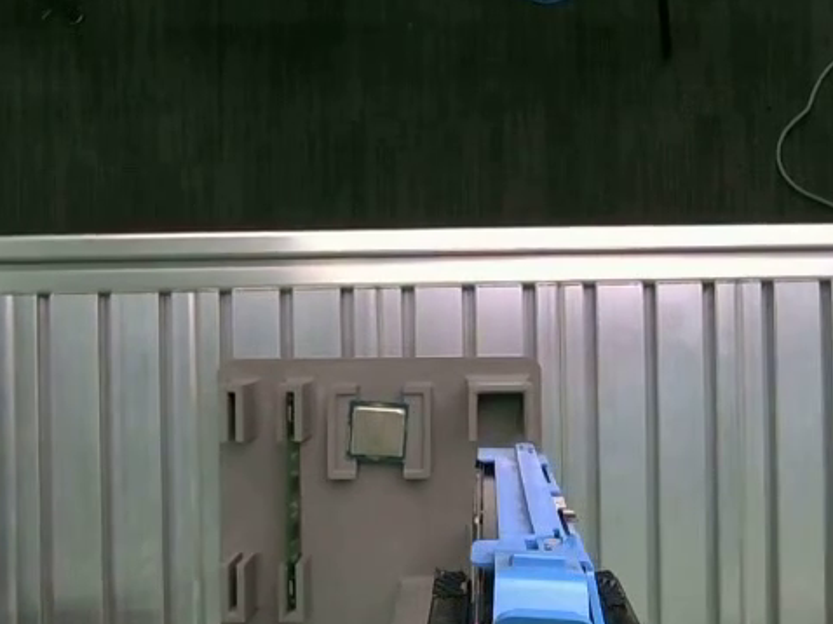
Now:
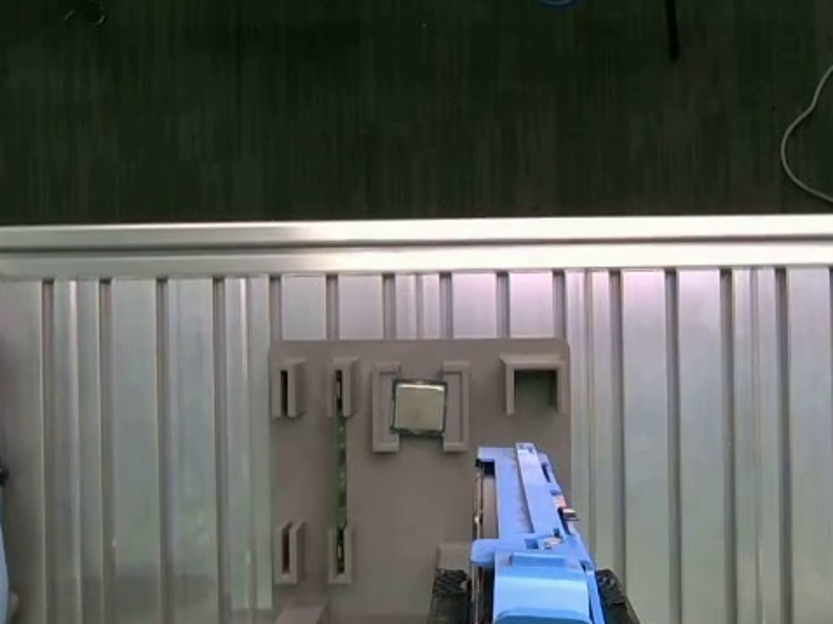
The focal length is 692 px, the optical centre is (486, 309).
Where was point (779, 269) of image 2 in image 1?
[766, 282]
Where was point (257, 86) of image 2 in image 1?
[239, 87]
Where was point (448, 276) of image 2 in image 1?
[411, 290]
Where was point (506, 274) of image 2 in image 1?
[472, 288]
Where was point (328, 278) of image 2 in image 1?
[282, 292]
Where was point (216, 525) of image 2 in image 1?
[163, 557]
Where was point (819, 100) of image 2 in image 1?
[816, 101]
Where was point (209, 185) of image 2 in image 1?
[190, 188]
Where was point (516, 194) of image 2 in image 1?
[505, 197]
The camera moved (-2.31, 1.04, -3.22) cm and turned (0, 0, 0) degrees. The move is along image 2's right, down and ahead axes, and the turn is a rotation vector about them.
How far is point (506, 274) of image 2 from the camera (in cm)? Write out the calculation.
Same point in image 1: (472, 288)
Lens distortion: small
With the camera's turn undone = (472, 288) rotated by (0, 0, 0) degrees = (472, 288)
Parallax in x = 472 - 506 = -34 px
Pixels from centre = 472 - 486 = -14 px
Depth = (focal length * move right - pixels from centre * move ahead) / parallax = (692 * (-2.31) - (-14) * (-3.22)) / (-34) = (-1598.52 - 45.08) / (-34) = -1643.6 / (-34) = 48.3 cm
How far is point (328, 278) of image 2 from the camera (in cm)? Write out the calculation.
Same point in image 1: (282, 292)
Lens distortion: small
With the camera's turn undone = (282, 292) rotated by (0, 0, 0) degrees = (282, 292)
Parallax in x = 282 - 328 = -46 px
Pixels from centre = 282 - 486 = -204 px
Depth = (focal length * move right - pixels from centre * move ahead) / parallax = (692 * (-2.31) - (-204) * (-3.22)) / (-46) = (-1598.52 - 656.88) / (-46) = -2255.4 / (-46) = 49.0 cm
